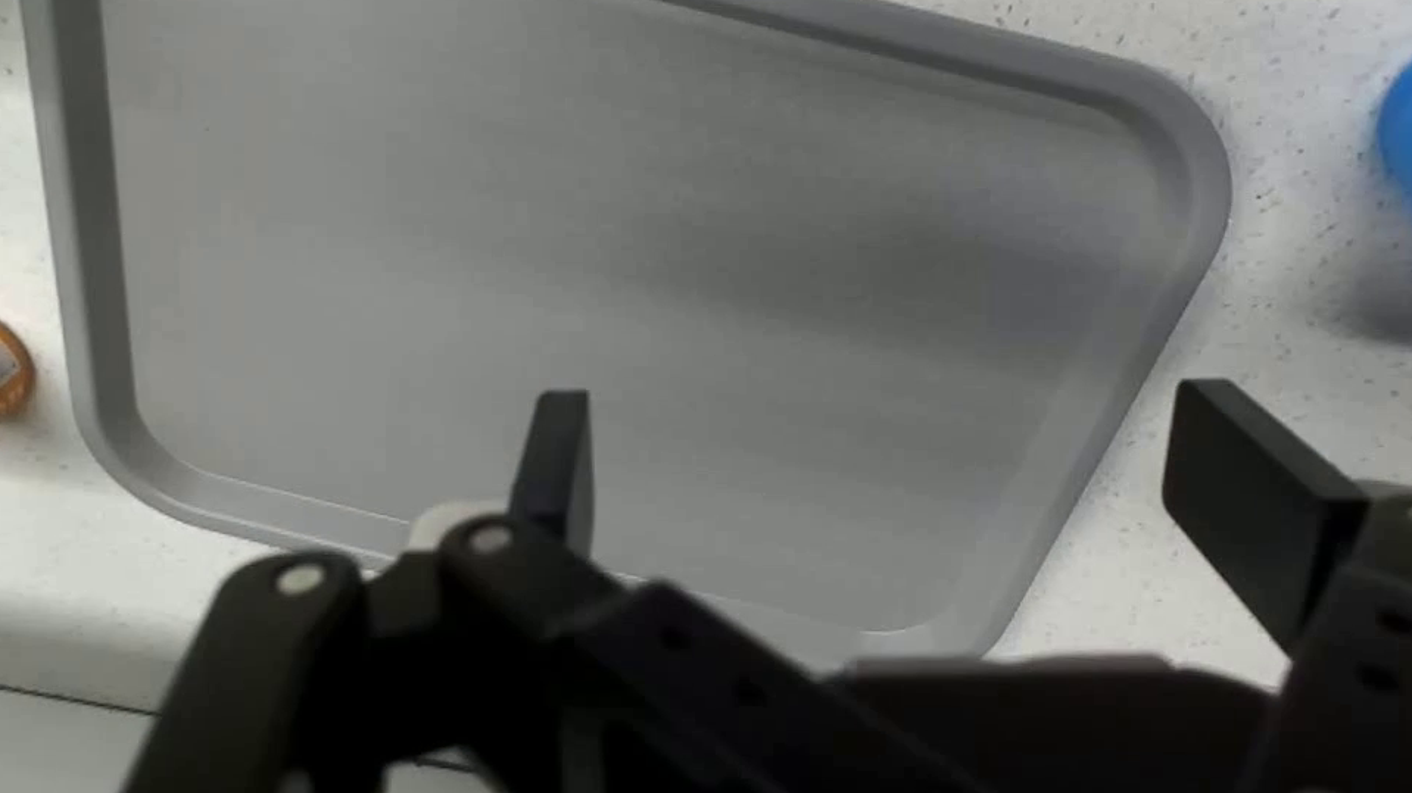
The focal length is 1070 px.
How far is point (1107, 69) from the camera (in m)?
0.338
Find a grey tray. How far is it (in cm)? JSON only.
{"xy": [482, 155], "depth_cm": 39.4}
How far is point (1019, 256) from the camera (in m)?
0.389
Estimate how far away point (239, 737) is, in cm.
8.4
